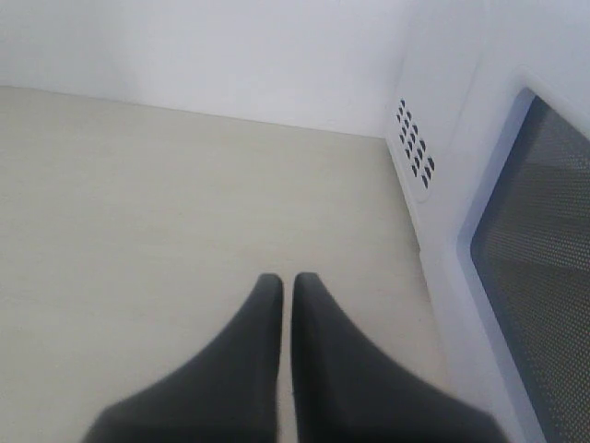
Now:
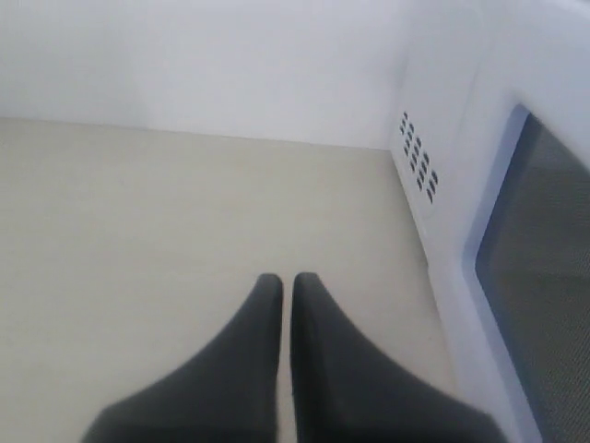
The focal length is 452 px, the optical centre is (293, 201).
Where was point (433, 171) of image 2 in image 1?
[430, 157]
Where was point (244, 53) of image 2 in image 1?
[240, 30]
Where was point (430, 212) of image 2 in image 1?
[425, 199]
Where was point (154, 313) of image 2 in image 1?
[139, 289]
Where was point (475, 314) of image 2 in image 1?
[469, 300]
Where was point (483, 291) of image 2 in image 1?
[478, 277]
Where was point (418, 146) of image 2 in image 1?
[414, 133]
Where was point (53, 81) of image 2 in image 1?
[39, 50]
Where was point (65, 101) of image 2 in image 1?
[52, 72]
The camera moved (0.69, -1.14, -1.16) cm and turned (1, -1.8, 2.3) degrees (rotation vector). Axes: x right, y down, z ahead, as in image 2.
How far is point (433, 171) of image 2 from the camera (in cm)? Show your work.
In image 1: (430, 157)
Lens distortion: small
Corrected for the turn = (430, 157) rotated by (-1, 1.8, -2.3) degrees = (444, 159)
Parallax in y = 159 - 171 = -12 px
Pixels from centre = 159 - 201 = -42 px
Depth = (focal length · move down - pixels from centre · move ahead) / parallax = (452 · (-1.14) - (-42) · (-1.16)) / (-12) = (-515.28 - 48.72) / (-12) = -564 / (-12) = 47.0 cm
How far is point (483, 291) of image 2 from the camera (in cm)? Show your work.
In image 1: (478, 277)
Lens distortion: small
Corrected for the turn = (478, 277) rotated by (-1, 1.8, -2.3) degrees = (499, 278)
Parallax in x = 499 - 483 = 16 px
Pixels from centre = 499 - 293 = 206 px
Depth = (focal length · move right - pixels from centre · move ahead) / parallax = (452 · 0.69 - 206 · (-1.16)) / 16 = (311.88 - (-238.96)) / 16 = 550.84 / 16 = 34.4 cm
